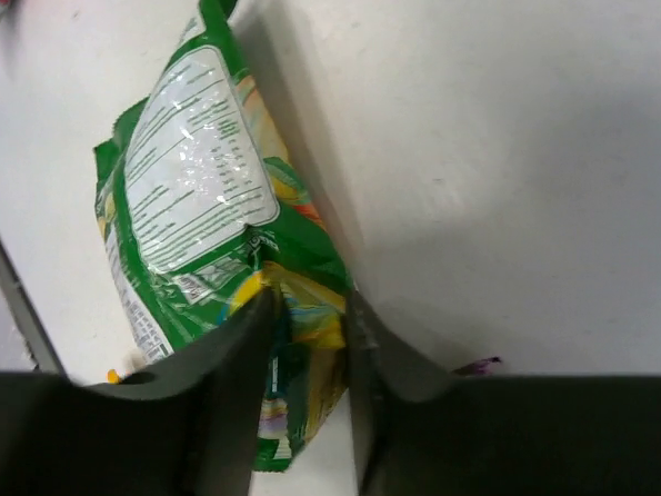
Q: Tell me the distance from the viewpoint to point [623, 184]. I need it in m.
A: about 0.11 m
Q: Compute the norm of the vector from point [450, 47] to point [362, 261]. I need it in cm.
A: about 7 cm
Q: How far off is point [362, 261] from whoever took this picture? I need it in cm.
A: about 15 cm
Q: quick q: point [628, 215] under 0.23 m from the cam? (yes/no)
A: yes
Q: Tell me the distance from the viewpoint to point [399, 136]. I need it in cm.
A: about 14 cm
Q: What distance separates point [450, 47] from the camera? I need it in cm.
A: about 12 cm
